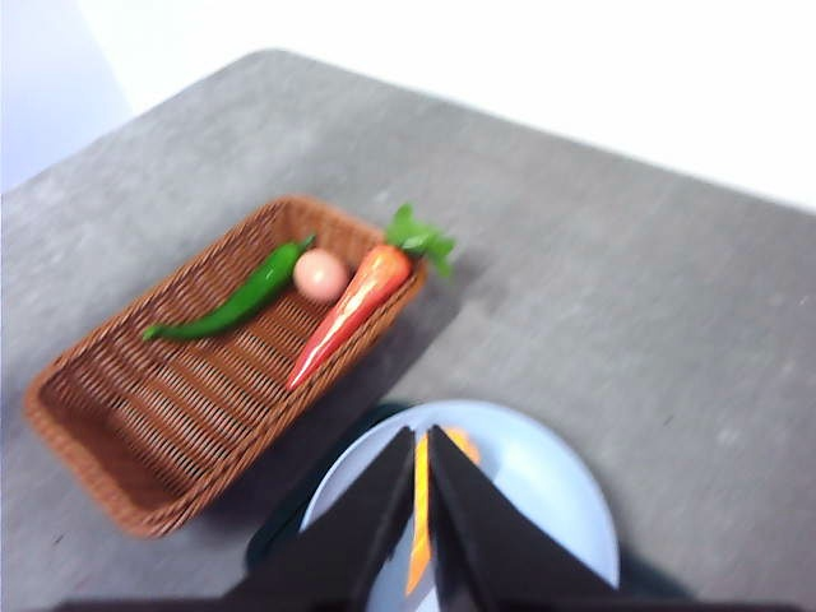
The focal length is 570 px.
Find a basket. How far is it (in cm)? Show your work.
Position in the image: (153, 422)
Edges: (79, 478), (364, 223)
Size in pixels = sqrt((364 - 79)^2 + (478 - 223)^2) = 382 px
Physical size: about 29.2 cm
Distance = focal length * physical size / size in pixels = 570 * 29.2 / 382 = 43.6 cm
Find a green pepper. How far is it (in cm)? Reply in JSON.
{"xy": [236, 307], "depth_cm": 51.5}
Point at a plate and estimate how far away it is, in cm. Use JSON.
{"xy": [534, 485], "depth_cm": 40.1}
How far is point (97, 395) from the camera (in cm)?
47.5
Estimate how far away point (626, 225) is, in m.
0.578
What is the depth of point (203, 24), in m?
1.016
